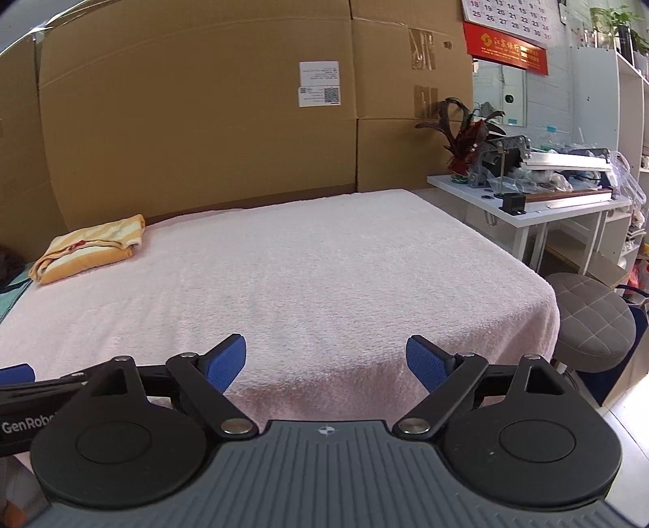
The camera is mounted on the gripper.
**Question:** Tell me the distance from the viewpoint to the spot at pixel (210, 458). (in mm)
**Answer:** Approximately 47 millimetres.

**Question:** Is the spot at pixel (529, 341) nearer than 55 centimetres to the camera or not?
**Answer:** Yes.

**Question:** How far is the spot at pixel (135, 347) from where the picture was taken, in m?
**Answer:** Approximately 0.227 metres.

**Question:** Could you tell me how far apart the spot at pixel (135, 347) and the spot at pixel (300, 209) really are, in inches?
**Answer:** Approximately 13.3 inches.

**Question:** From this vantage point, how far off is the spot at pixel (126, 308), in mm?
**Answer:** Approximately 282 millimetres.

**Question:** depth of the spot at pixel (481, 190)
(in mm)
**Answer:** Approximately 466 millimetres.

